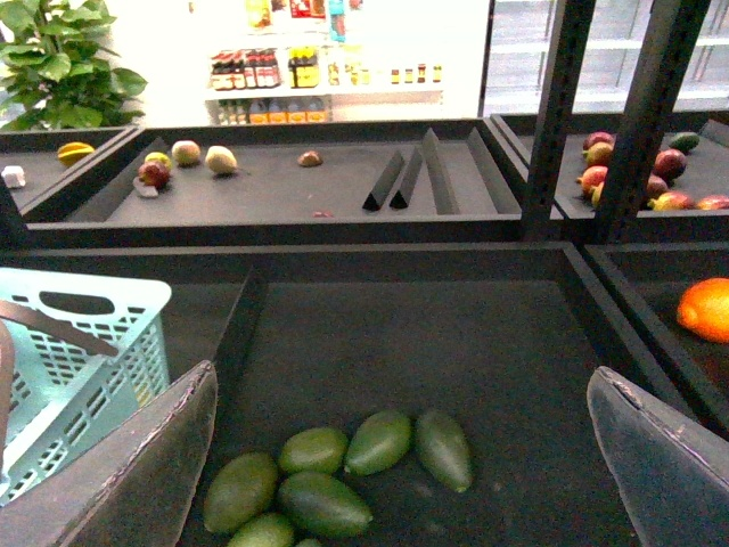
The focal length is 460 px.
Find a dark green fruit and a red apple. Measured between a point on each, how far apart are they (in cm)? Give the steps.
Dark green fruit: pixel (381, 441), depth ≈ 52.2 cm
Red apple: pixel (153, 173), depth ≈ 127.8 cm
Offset across the image ≈ 78.7 cm
Depth offset = 127.8 − 52.2 = 75.6 cm
Total distance = √(offset across the image² + depth offset²) = √(78.7² + 75.6²) = 109.1 cm
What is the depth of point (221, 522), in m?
0.445
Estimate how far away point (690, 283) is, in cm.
81.8
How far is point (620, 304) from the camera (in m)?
0.685
